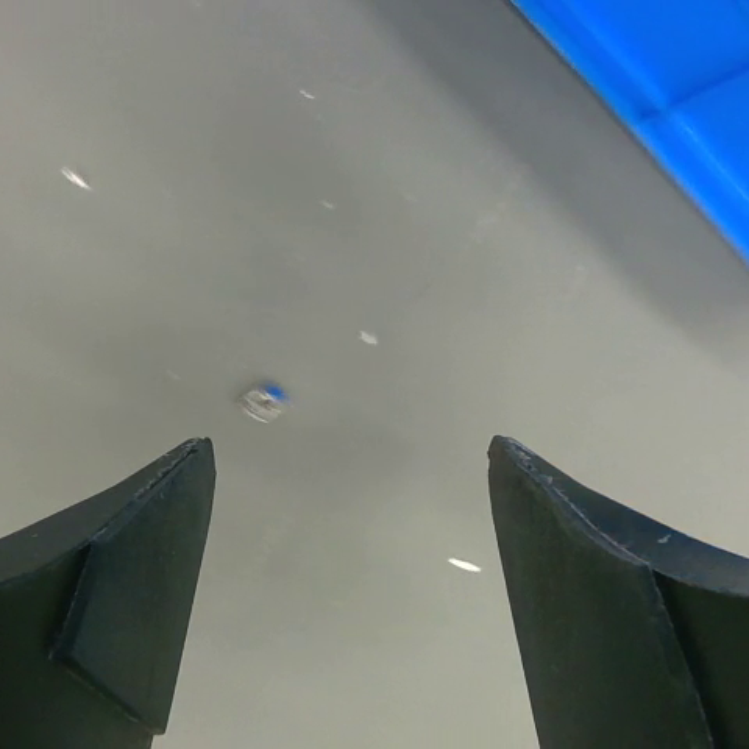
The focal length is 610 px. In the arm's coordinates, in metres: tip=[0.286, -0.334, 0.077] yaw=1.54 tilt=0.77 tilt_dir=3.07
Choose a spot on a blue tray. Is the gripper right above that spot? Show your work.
Blue tray: pixel (723, 85)
Going straight down, the gripper lands at: (345, 412)
Gap right in the picture ~ 0.095 m
Gap up in the picture ~ 0.091 m
Picture right, in the arm's axes = (cos(yaw), sin(yaw)) = (cos(1.54), sin(1.54)) = (0.031, 1.000)
Picture up, in the arm's axes = (-sin(yaw), cos(yaw)) = (-1.000, 0.031)
Move = gap right * picture right + gap up * picture up = 0.095 * (0.031, 1.000) + 0.091 * (-1.000, 0.031) = (-0.088, 0.098) m
New position = tip + move = (0.286, -0.334) + (-0.088, 0.098) = (0.198, -0.236) m
Length of the move = sqrt((-0.088)**2 + 0.098**2) = 0.132 m
Lined up (within 0.02 m)? 0.132 >= 0.02, so no
